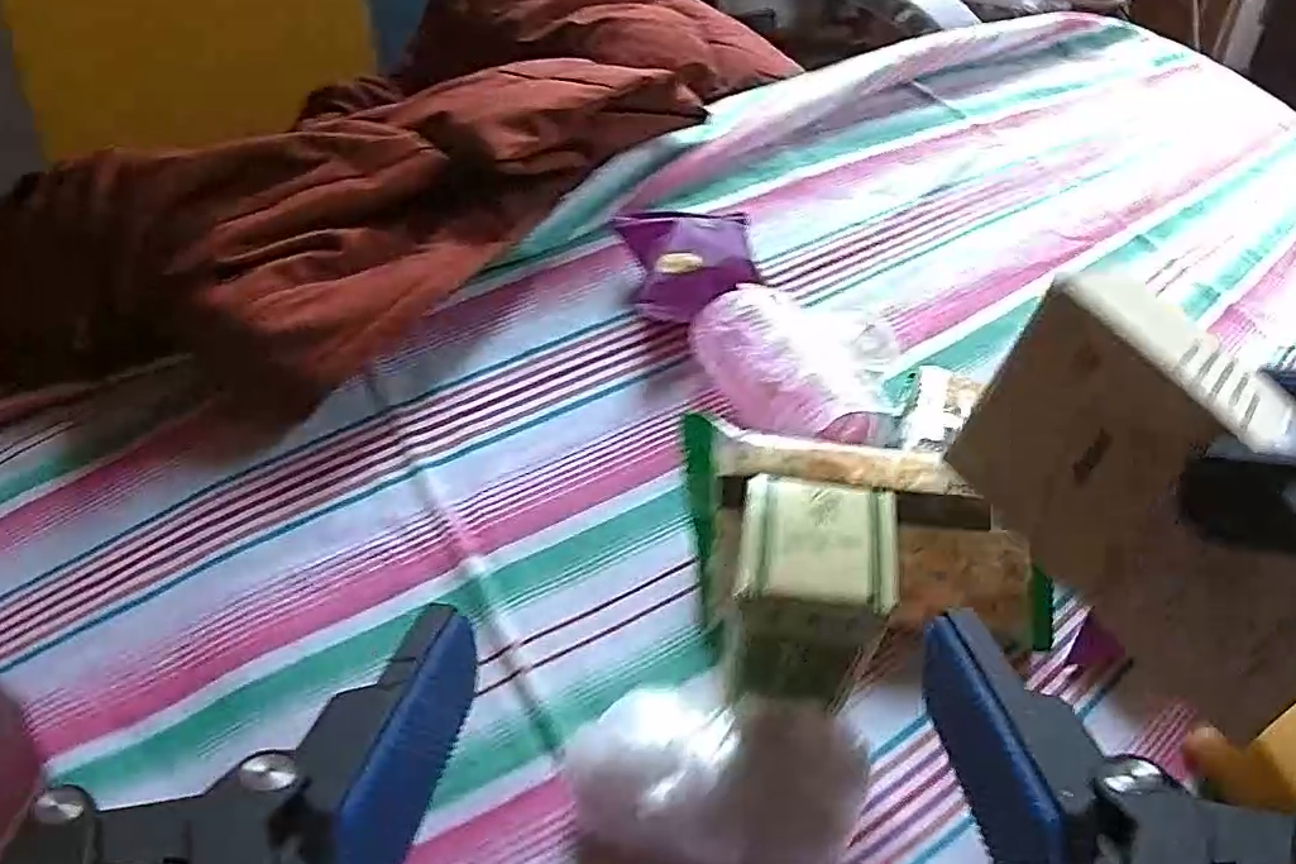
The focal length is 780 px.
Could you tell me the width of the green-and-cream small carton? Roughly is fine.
About 3 cm.
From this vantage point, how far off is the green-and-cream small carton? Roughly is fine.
About 15 cm.
